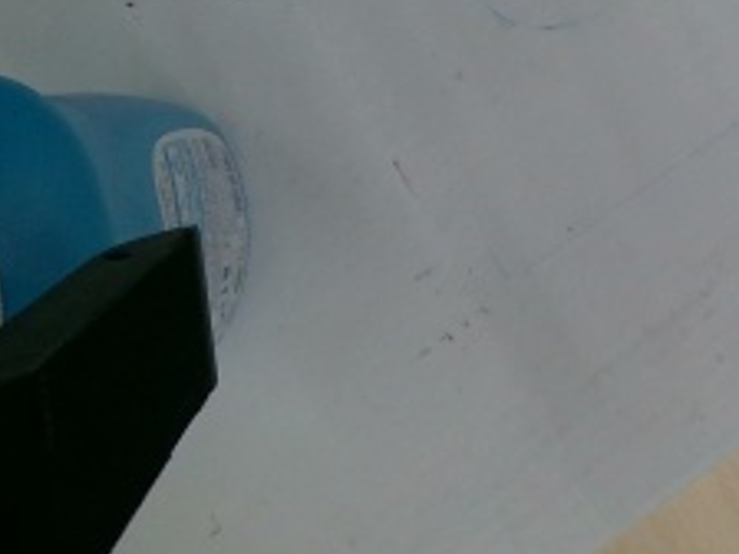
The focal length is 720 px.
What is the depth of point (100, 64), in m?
0.264
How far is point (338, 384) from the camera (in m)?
0.287
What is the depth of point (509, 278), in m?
0.295
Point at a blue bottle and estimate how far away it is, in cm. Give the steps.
Pixel: (61, 173)
Endpoints: (0, 280), (29, 88)
Size in pixels = √((29 - 0)² + (280 - 88)²) = 194 px
Actual size ≈ 3.9 cm
Distance from the camera = focal length · actual size / size in pixels = 720 · 3.9 / 194 = 14.5 cm
